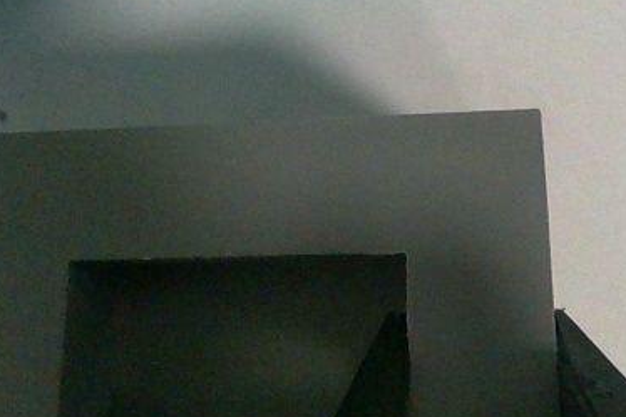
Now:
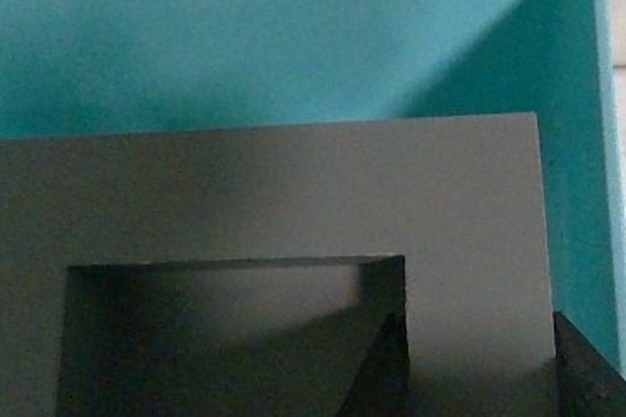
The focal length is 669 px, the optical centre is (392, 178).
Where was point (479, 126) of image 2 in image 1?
moved
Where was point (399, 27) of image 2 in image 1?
out of view
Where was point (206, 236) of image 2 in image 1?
moved
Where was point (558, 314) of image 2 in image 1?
on the gripper
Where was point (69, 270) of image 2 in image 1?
on the gripper
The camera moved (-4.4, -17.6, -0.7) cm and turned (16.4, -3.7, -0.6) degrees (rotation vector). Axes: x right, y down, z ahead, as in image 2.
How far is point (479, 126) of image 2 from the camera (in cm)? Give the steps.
In image 1: it moved, so can't triangulate
Depth by eye ≈ 9.4 cm
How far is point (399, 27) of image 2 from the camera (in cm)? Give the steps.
In image 1: out of view, so can't triangulate
Depth by eye ≈ 24.9 cm
